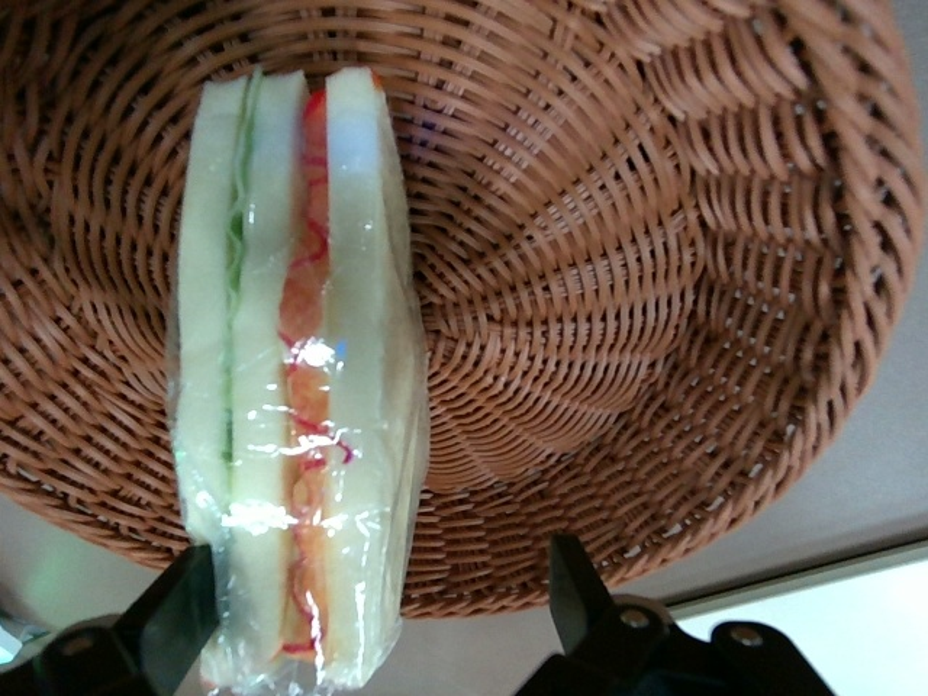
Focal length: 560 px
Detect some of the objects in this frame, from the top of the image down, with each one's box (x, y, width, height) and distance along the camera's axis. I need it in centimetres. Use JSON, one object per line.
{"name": "brown wicker basket", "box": [0, 0, 922, 616], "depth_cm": 17.7}
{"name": "plastic wrapped sandwich", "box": [173, 68, 255, 627], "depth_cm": 12.2}

